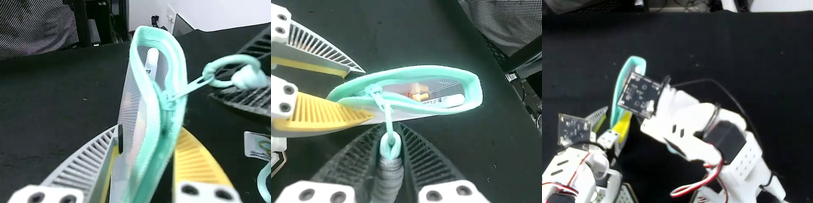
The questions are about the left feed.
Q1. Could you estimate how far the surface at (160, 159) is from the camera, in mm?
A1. approx. 112 mm

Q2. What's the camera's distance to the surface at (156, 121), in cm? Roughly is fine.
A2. approx. 11 cm

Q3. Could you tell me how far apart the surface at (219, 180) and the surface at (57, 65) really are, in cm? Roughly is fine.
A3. approx. 44 cm

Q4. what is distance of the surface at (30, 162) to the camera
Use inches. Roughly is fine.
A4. approx. 12 in

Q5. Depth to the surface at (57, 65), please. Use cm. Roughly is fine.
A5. approx. 46 cm

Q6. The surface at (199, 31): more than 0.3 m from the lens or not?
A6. yes

